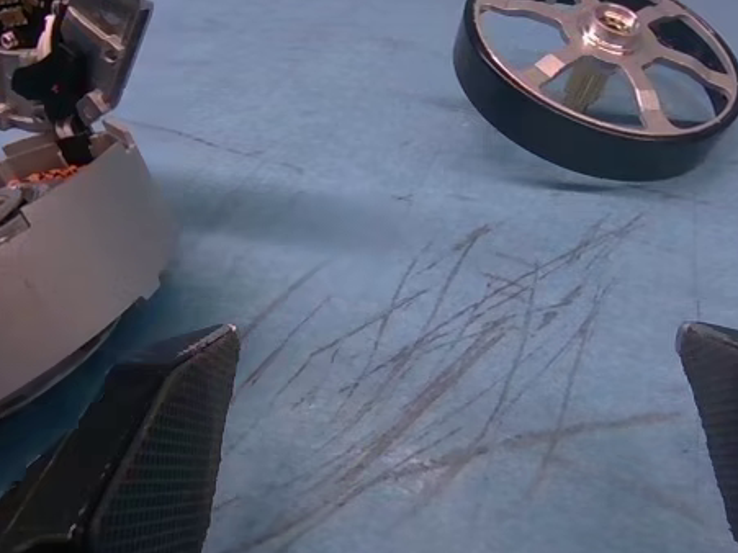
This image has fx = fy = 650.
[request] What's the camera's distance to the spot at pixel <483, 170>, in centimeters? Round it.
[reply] Approx. 20 centimeters
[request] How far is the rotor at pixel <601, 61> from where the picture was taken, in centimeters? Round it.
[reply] Approx. 18 centimeters
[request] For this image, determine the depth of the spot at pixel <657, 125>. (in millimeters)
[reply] Approx. 173 millimeters
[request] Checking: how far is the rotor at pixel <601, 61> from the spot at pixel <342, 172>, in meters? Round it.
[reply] Approx. 0.08 meters
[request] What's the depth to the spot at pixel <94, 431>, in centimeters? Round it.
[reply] Approx. 7 centimeters
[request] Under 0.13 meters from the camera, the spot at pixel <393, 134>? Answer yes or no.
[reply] No
